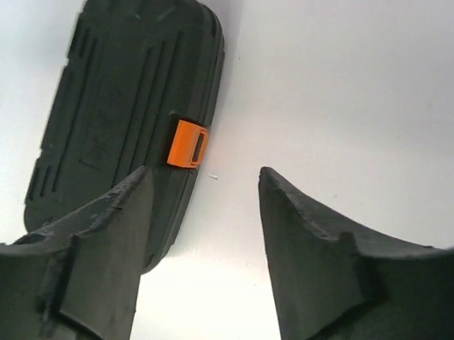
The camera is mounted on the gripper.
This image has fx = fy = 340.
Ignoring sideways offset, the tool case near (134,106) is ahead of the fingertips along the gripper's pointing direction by one hundred twelve millimetres.
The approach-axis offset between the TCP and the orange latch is eighty-nine millimetres.
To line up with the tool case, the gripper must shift left.
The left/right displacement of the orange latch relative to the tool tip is eleven millimetres to the left.
